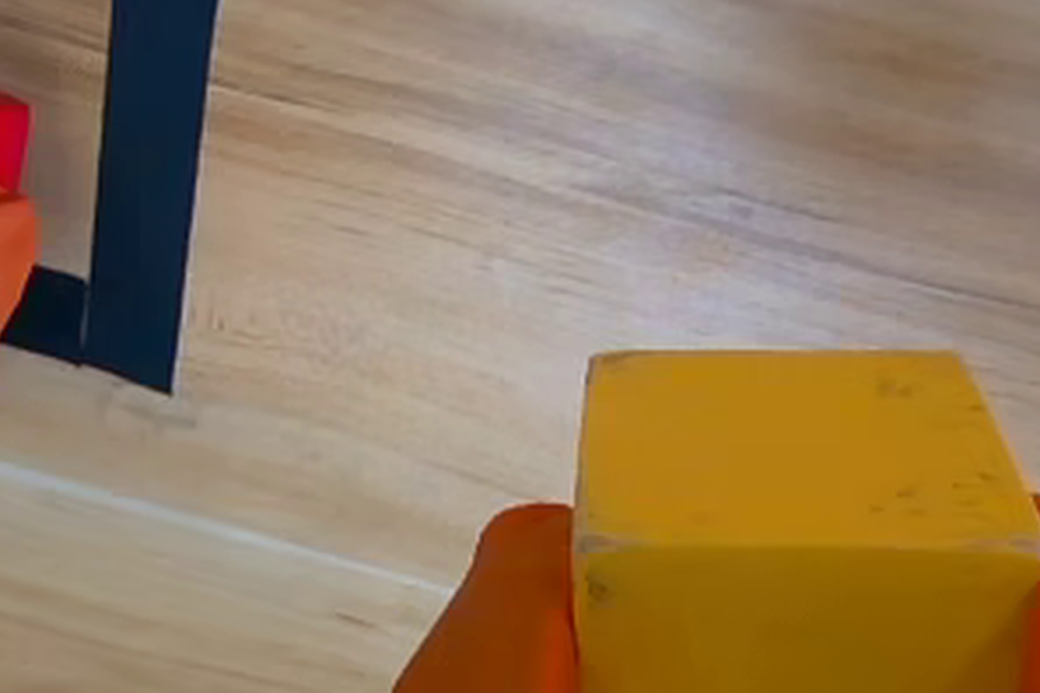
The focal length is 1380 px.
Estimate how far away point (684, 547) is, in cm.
12.0
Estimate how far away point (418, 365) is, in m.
0.283
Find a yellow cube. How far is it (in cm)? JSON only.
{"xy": [810, 544], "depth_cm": 12.0}
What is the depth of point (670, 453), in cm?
13.2
